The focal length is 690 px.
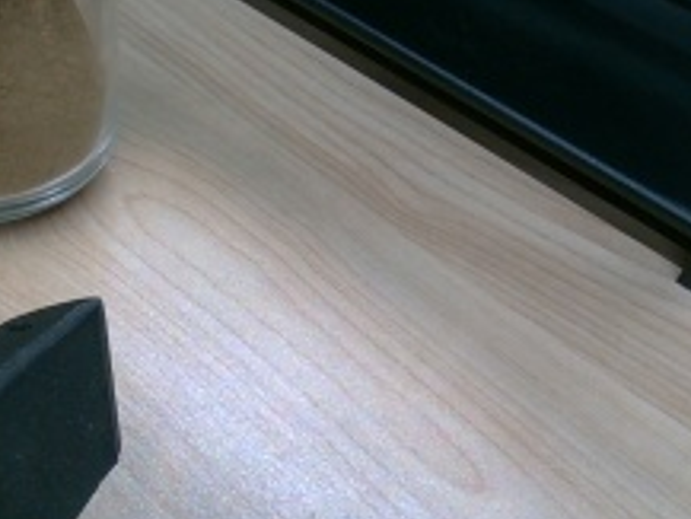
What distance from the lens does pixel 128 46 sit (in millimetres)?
221

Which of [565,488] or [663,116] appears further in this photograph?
[663,116]

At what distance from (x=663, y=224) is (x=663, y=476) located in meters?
0.096

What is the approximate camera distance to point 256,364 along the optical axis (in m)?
0.144

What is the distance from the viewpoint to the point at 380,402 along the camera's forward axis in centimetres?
14.4

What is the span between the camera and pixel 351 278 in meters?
0.169

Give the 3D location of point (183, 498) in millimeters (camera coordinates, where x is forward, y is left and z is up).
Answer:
(121, 28, -42)

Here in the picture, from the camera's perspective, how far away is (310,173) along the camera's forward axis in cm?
19.4

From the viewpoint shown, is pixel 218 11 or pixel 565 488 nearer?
pixel 565 488

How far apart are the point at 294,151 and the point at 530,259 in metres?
0.073

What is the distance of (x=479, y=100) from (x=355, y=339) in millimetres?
110

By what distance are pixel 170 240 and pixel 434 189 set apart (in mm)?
79

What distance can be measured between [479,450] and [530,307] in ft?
0.159

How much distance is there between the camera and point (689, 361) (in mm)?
175

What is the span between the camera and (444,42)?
0.251m

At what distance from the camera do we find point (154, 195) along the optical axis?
17.3 centimetres

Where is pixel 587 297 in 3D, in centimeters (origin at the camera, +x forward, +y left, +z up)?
(18.4, -6.6, -1.0)

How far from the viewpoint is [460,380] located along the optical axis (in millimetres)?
153

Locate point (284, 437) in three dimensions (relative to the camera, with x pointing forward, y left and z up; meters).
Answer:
(0.134, 0.011, -0.035)

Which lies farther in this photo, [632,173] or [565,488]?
[632,173]

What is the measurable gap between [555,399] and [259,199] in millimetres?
89
